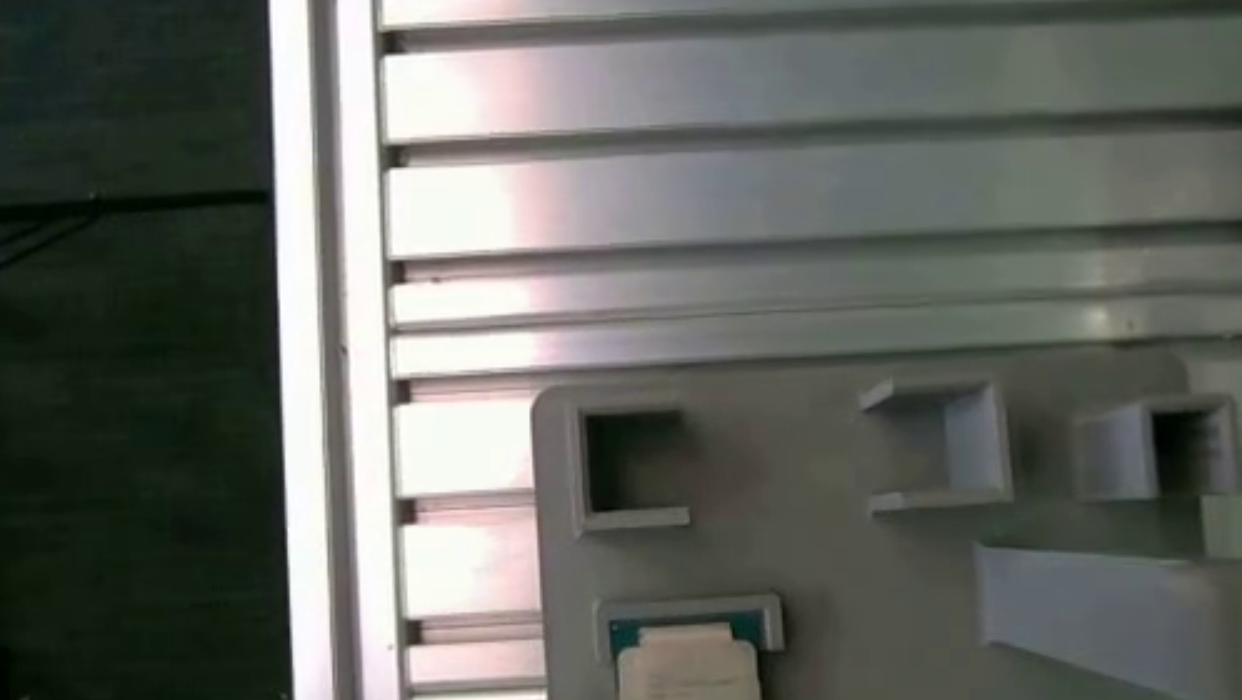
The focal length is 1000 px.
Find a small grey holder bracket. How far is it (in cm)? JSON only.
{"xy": [1145, 448], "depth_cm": 28.5}
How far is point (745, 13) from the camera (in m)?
0.34
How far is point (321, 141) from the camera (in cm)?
33.6
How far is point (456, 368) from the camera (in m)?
0.33
